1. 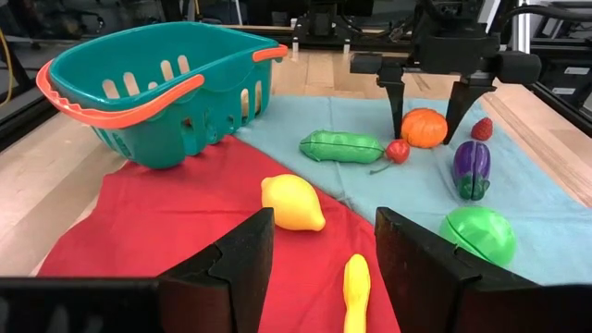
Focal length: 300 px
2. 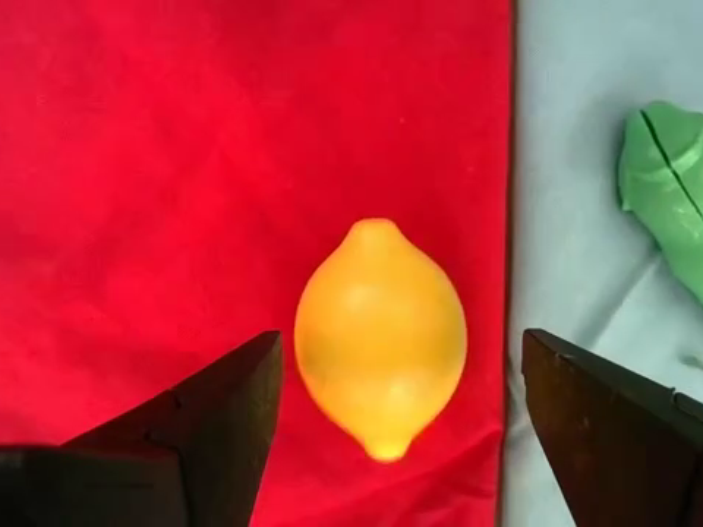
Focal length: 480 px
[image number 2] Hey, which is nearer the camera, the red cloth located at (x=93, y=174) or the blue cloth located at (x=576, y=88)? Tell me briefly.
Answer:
The red cloth is closest.
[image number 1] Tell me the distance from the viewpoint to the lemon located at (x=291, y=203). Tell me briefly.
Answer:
23.4 cm.
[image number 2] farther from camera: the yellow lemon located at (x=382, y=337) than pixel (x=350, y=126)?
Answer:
No
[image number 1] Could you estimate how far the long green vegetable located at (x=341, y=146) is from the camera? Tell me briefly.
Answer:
Estimated at 31.3 cm.
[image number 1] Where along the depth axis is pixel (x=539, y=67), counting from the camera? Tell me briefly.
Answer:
Depth: 28.9 cm.
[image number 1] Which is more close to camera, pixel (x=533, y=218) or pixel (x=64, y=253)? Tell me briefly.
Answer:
It's pixel (x=64, y=253).
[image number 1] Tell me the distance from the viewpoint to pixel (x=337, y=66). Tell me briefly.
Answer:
About 55.8 cm.
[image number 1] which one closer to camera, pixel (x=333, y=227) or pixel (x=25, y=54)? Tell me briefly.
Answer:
Pixel (x=333, y=227) is closest.
